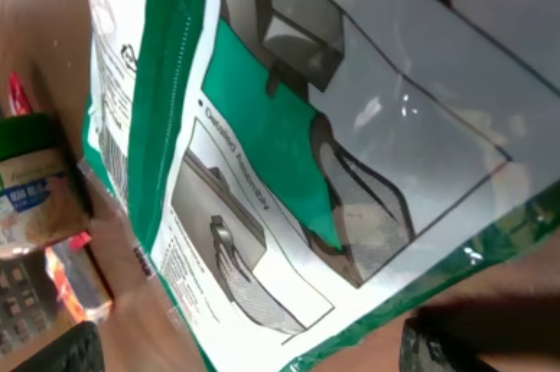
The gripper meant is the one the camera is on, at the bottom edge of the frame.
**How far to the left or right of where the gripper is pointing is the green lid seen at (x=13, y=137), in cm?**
That's 14.9 centimeters left.

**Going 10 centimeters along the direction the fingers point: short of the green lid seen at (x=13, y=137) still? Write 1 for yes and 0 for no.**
1

